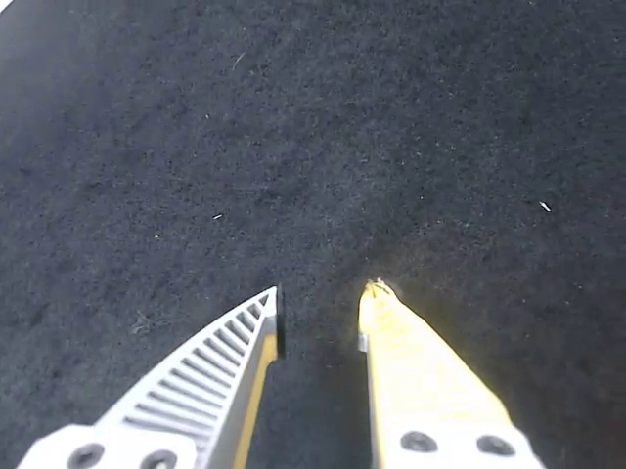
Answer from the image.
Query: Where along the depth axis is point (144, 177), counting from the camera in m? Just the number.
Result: 0.174
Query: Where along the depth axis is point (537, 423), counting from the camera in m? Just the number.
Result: 0.138
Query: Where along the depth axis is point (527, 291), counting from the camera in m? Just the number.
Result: 0.151
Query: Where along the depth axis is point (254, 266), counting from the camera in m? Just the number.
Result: 0.160
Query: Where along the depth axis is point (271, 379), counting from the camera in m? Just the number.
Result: 0.147
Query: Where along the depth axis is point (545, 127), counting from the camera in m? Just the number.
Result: 0.171
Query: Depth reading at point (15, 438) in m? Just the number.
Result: 0.146
